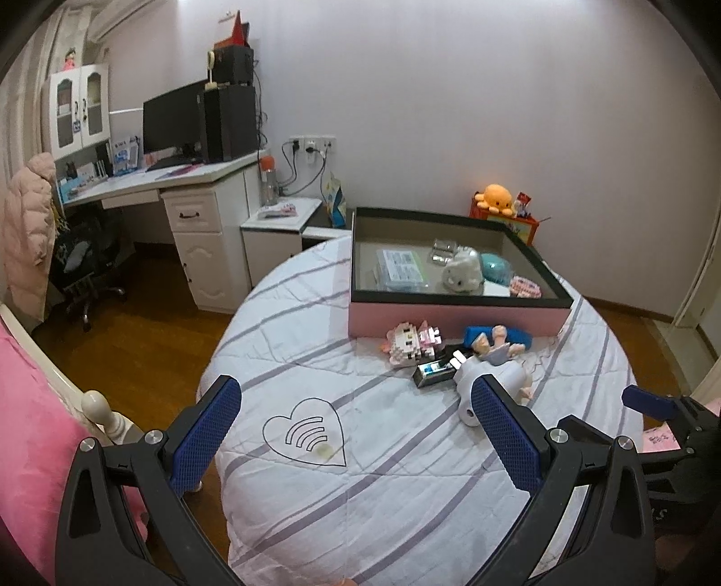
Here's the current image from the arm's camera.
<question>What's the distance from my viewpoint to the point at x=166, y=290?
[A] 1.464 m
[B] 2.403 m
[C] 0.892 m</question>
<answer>A</answer>
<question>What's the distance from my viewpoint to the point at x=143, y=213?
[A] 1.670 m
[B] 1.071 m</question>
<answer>A</answer>
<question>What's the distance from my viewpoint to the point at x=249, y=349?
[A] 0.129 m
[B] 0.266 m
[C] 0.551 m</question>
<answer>B</answer>
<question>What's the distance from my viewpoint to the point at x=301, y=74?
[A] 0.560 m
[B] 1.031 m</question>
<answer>B</answer>
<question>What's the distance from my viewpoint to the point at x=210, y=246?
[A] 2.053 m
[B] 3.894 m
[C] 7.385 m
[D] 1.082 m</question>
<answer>D</answer>
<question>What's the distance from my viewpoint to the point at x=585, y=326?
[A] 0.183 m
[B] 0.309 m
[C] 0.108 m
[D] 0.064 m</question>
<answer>B</answer>
